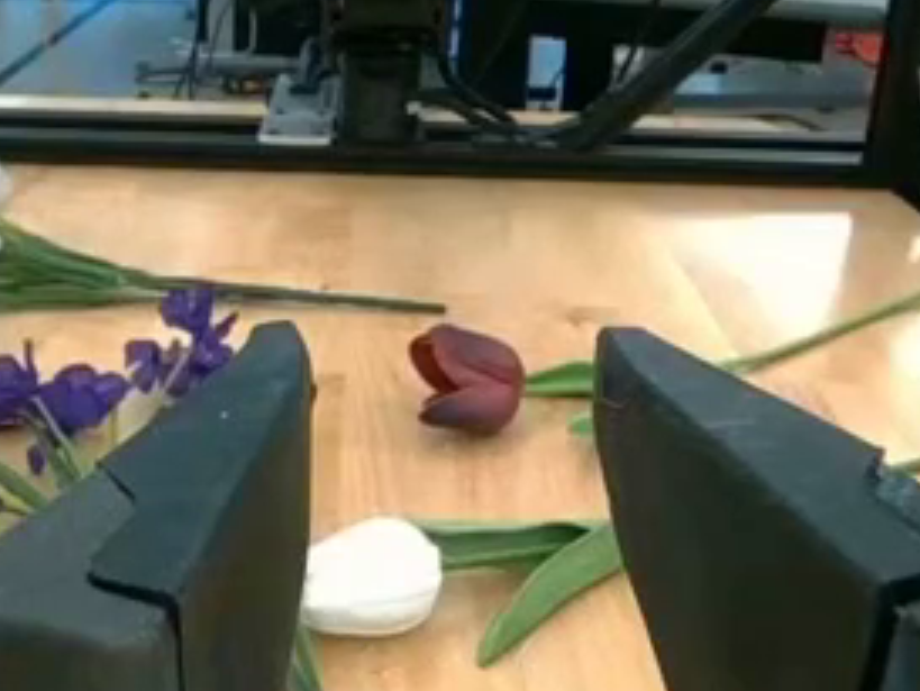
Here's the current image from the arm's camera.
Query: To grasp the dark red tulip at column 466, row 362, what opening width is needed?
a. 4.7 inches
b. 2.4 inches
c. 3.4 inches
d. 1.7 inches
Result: d. 1.7 inches
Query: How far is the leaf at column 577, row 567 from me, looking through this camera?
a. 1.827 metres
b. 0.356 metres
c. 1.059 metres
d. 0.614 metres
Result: b. 0.356 metres
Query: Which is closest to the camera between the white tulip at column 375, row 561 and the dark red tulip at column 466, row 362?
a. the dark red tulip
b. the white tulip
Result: b. the white tulip
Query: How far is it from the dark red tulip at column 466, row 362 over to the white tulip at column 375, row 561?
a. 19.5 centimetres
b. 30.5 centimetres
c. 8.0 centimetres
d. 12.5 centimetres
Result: d. 12.5 centimetres
